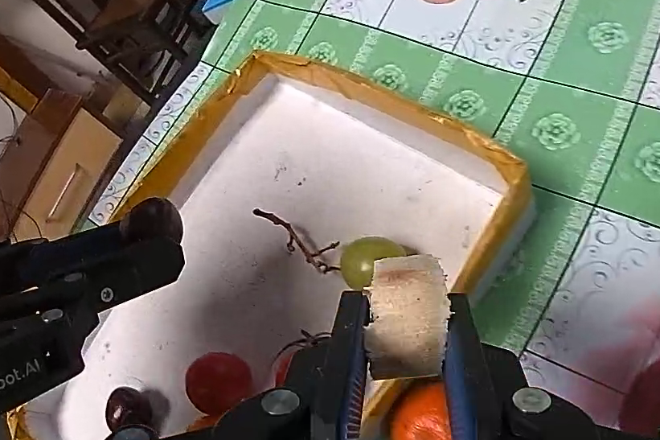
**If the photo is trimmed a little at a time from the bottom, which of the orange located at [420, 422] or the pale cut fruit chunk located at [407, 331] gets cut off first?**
the orange

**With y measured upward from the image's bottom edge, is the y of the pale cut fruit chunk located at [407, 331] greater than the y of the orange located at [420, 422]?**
yes

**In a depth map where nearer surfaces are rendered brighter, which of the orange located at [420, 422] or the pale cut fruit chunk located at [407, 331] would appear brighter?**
the pale cut fruit chunk

